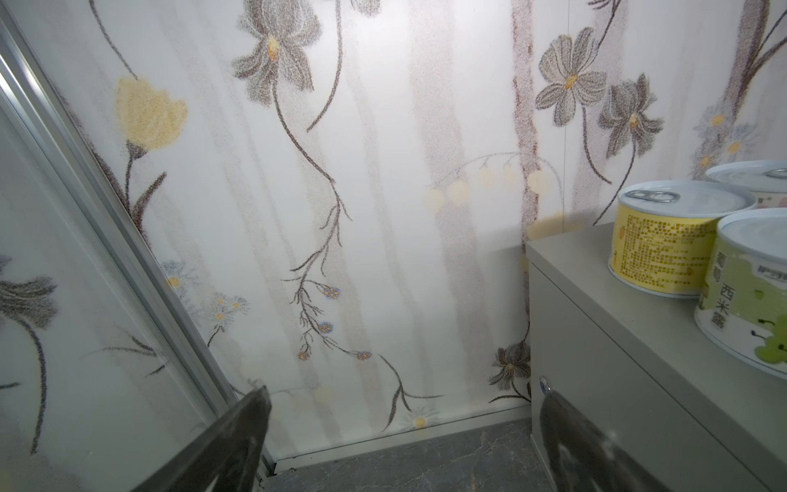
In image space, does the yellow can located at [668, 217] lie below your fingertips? No
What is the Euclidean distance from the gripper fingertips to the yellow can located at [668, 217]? About 21.7 centimeters
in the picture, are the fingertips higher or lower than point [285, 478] Higher
